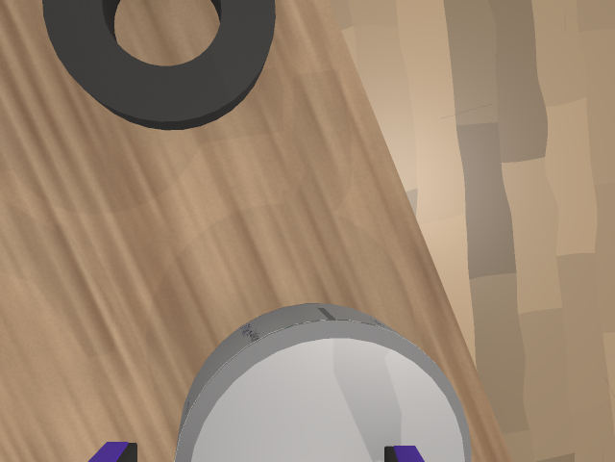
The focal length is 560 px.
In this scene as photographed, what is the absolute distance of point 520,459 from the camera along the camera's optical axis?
201 millimetres

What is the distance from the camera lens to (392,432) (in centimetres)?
15.5

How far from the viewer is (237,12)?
15.8 centimetres

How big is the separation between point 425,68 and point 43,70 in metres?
0.12

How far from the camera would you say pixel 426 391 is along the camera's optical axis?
15.6 centimetres

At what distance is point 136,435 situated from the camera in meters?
0.18

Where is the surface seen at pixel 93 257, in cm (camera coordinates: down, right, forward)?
(0.8, -6.6, 17.3)

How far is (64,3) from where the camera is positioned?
0.15 m

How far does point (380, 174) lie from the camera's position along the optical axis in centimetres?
18.7

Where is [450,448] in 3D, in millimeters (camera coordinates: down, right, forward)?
(61, 40, 158)

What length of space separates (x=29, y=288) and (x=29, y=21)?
80 millimetres

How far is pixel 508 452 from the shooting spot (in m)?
0.20

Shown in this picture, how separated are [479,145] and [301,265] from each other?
74 millimetres

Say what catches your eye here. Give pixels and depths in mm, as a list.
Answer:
- can [319, 394]: 151 mm

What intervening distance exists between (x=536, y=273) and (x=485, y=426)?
0.06 m
